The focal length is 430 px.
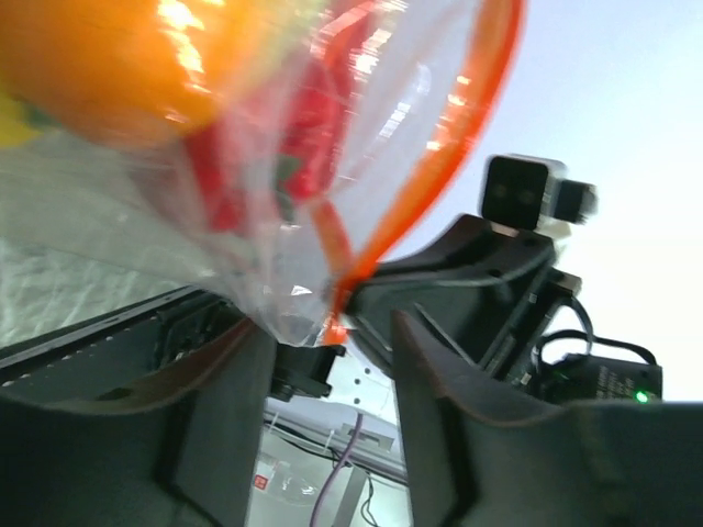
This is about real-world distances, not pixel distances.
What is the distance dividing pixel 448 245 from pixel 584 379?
0.115m

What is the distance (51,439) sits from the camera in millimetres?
44

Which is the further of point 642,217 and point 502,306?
point 642,217

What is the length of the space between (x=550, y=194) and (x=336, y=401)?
314 mm

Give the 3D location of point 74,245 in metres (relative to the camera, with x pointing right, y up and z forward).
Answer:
(-0.163, 0.012, 0.252)

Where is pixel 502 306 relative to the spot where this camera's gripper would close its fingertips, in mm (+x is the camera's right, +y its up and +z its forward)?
(80, -2, 58)

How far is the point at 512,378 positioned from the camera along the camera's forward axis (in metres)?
0.208

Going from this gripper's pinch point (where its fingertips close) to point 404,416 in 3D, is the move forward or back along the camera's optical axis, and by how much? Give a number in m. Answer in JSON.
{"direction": "back", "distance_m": 0.034}

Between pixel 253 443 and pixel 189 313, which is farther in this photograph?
pixel 189 313

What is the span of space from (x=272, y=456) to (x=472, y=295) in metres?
0.703

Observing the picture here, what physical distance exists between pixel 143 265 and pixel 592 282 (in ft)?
2.258

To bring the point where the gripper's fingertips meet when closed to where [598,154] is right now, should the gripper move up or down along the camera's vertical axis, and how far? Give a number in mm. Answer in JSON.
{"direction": "up", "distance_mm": 198}

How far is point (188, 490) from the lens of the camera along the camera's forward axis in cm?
7.3

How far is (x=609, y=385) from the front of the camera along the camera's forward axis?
0.238 metres

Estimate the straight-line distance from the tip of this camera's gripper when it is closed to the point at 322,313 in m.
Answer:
0.004

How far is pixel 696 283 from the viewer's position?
694 mm

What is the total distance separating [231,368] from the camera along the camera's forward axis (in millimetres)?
95

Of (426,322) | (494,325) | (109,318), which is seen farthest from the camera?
(109,318)

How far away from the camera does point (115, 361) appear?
335 millimetres

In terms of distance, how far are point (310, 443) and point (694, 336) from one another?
0.686m

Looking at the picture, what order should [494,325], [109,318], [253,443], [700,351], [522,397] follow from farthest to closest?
[700,351] → [109,318] → [494,325] → [253,443] → [522,397]

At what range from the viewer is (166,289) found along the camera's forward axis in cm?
38.3

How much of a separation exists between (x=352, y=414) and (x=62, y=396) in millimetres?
557

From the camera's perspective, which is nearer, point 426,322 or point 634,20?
point 426,322

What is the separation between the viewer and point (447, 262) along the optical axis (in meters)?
0.215

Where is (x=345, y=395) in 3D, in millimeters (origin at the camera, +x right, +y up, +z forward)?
(-5, -141, 467)

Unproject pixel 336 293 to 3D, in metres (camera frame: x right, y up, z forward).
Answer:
(-0.005, -0.010, 0.156)
